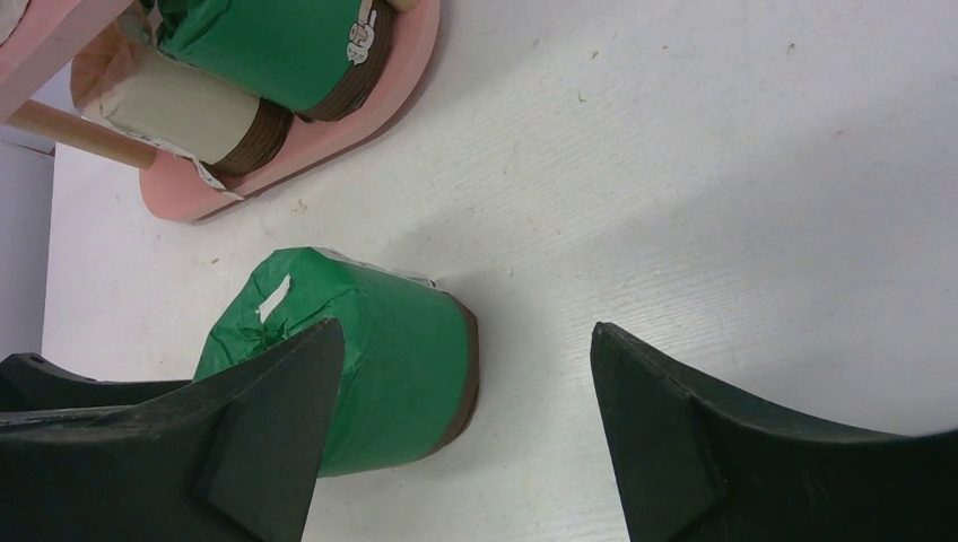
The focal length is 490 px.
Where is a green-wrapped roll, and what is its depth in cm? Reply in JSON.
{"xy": [301, 50], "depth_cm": 31.5}
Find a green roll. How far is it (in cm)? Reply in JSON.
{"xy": [410, 369], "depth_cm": 24.2}
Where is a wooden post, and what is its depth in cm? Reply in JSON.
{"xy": [41, 119], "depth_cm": 43.7}
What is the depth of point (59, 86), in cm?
67.8
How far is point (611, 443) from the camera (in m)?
0.128
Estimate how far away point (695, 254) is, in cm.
25.4
